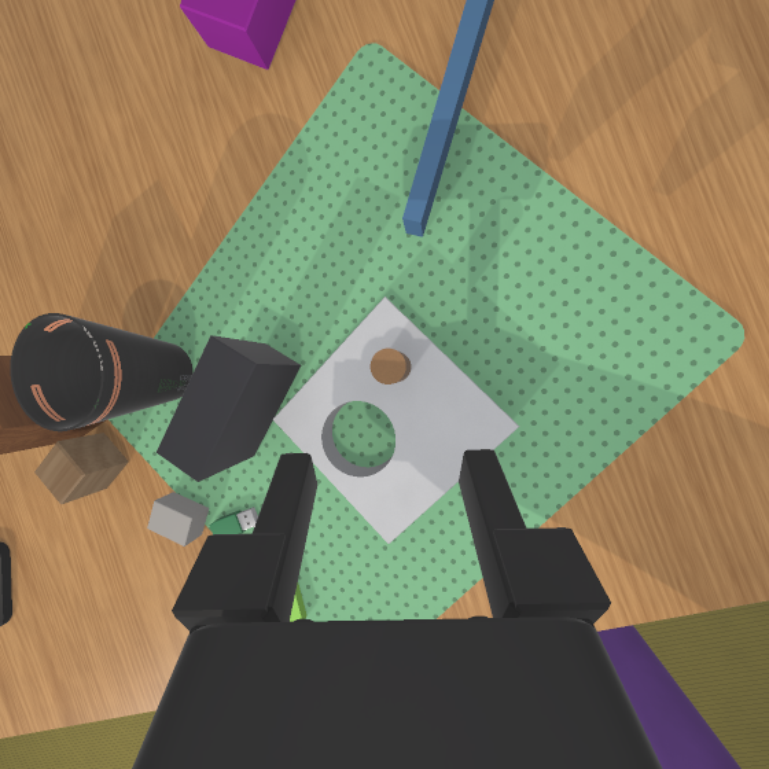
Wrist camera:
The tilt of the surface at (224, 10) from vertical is 90 deg.
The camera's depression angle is 79 deg.
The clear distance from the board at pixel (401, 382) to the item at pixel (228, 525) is 2.5 in.
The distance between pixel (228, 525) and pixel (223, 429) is 3.7 in.
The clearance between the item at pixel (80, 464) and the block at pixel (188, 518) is 1.8 in.
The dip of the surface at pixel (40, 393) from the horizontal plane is 82 deg.
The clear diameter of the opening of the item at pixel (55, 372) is 2.3 in.
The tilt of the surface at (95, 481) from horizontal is 90 deg.
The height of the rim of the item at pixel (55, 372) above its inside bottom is 2.5 in.
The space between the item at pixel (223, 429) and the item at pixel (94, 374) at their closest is 1.2 in.
